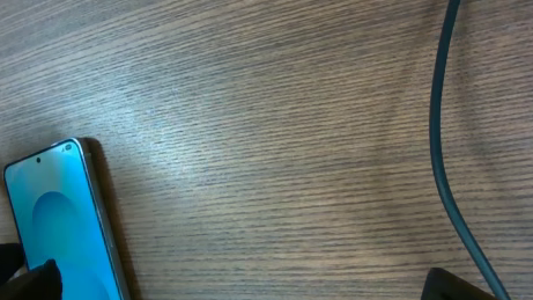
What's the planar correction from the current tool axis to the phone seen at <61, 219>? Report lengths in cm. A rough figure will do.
Go 11 cm left and 6 cm down.
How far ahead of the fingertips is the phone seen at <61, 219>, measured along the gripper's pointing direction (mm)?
Roughly 108 mm ahead of the tips.
